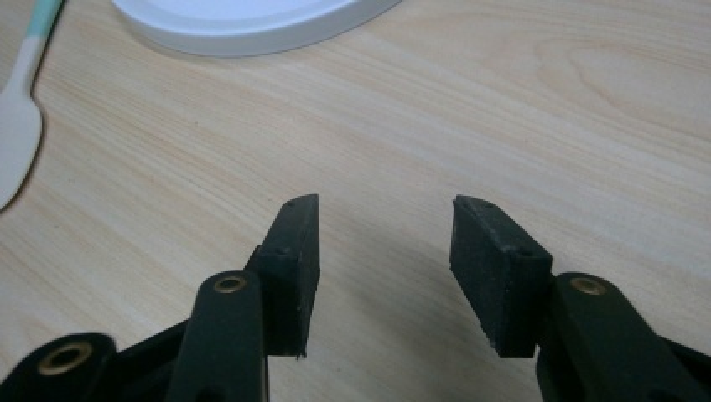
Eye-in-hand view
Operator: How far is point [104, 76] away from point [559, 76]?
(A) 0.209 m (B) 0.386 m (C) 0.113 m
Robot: (A)
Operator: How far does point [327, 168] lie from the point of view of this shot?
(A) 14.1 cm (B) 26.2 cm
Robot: (A)
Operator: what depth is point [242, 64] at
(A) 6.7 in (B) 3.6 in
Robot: (A)
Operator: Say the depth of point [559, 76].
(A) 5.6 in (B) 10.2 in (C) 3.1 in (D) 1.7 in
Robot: (A)
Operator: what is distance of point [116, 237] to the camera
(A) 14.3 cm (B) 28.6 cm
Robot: (A)
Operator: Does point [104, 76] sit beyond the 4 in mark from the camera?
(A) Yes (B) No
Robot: (A)
